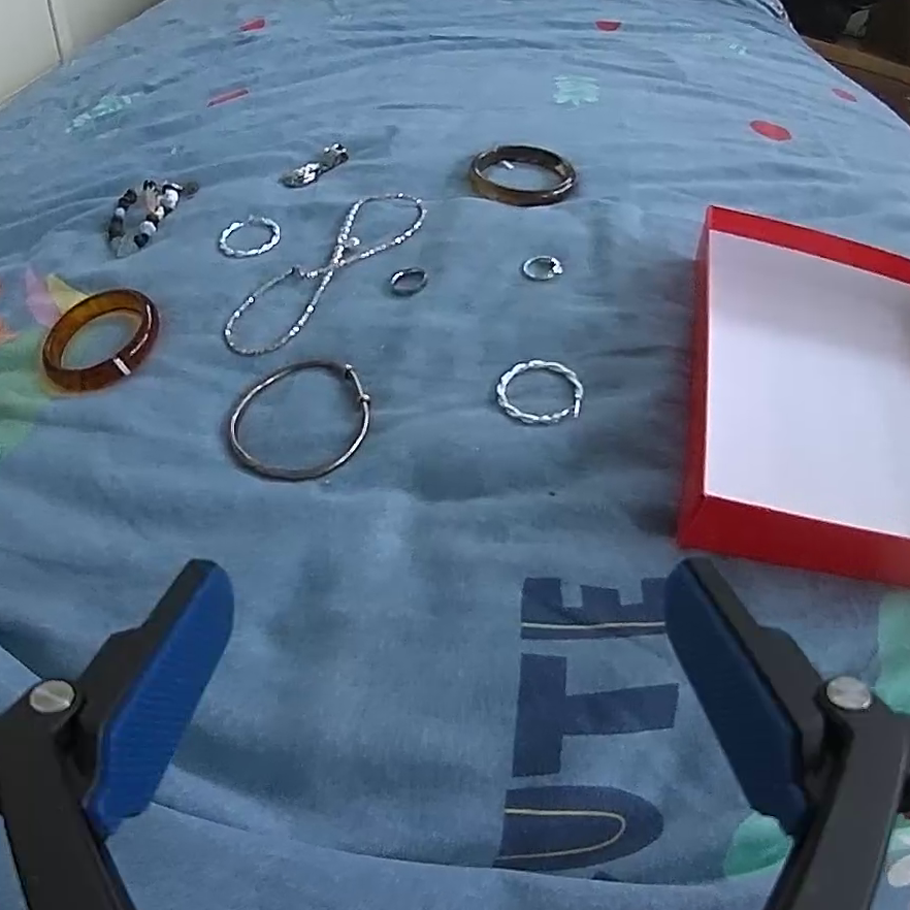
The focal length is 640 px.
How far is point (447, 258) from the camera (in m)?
0.361
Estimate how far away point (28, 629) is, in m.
0.208
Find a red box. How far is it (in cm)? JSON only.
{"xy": [867, 429], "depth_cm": 27.1}
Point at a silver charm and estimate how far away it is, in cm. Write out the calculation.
Location: (540, 364)
Endpoints: (495, 392), (583, 392)
Apparent size = 583 - 495 = 88 px
Actual size ≈ 4.1 cm
Depth = focal length * actual size / apparent size = 640 * 4.1 / 88 = 29.8 cm
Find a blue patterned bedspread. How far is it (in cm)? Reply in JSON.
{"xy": [448, 798], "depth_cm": 17.9}
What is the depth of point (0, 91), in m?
1.056
